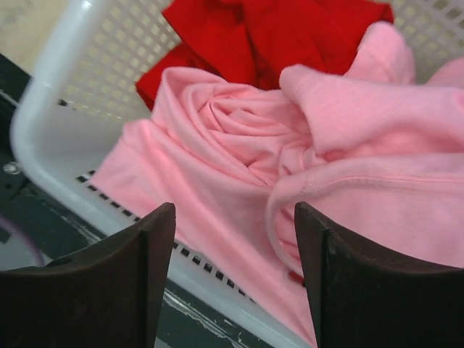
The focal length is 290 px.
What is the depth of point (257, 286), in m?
0.206
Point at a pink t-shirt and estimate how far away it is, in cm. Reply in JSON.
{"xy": [239, 145], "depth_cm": 18.4}
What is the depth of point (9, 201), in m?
0.299
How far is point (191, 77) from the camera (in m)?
0.202
